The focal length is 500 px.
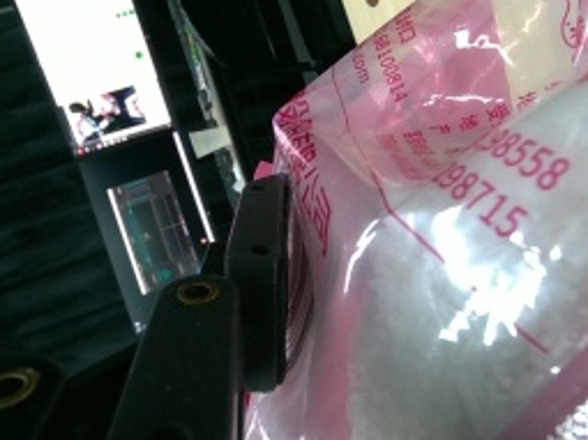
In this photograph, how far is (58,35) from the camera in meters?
1.80

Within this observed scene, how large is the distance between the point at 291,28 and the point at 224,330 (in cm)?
148.5

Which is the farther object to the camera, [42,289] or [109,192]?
[42,289]

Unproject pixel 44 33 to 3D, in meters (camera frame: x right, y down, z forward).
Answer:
(-0.887, -0.667, 1.794)

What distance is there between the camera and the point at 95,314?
2.63m

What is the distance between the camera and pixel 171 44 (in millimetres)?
1966

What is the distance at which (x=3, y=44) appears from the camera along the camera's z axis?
8.546 ft

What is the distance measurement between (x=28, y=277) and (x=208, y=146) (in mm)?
1619

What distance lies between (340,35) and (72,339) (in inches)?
85.12

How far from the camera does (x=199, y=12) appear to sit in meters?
1.18

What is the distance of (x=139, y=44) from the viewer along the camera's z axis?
1837mm

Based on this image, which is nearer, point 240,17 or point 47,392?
point 47,392

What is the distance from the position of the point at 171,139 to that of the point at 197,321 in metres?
1.96

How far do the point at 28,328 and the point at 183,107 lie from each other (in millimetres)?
1521

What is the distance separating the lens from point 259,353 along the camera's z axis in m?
0.09

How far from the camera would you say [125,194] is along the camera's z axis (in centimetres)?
196.8

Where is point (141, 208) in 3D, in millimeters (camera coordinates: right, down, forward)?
(-595, -45, 1977)

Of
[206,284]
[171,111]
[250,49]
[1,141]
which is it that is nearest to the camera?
[206,284]

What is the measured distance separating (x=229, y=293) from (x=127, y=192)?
2.00 metres

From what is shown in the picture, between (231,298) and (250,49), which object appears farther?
(250,49)

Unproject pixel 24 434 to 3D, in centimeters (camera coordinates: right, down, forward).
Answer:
(-3.0, 2.4, 5.5)

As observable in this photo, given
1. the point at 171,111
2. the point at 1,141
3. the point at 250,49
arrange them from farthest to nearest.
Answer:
the point at 1,141, the point at 171,111, the point at 250,49

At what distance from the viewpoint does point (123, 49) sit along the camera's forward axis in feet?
6.02
